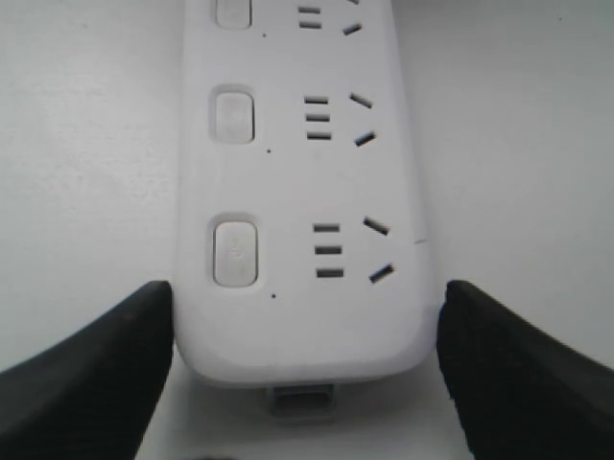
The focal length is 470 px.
Identify whether the switch seen at 235,264 is left or right of the gripper in the image.
Answer:
left
wrist cam: the power strip seen at 303,278 above or below the jaws' center line, how far
Use cm. Digits only. Positive means down.
Answer:
-1.4
Need the vertical delta between the gripper's pointing axis and the switch seen at 235,264 in tool coordinates. Use cm. Digits only. Count down as positive.
Answer:
-1.7
Need the left-right offset of the power strip seen at 303,278 wrt the fingertips. Use cm. Digits only. Count right as positive.
Answer:
-0.2
